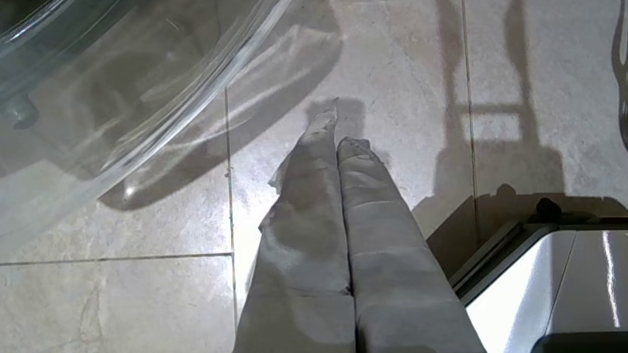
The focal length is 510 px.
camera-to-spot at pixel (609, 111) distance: 70 centimeters
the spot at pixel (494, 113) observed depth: 69 centimeters
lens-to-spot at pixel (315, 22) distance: 68 centimeters
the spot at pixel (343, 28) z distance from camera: 68 centimeters
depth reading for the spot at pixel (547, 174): 69 centimeters
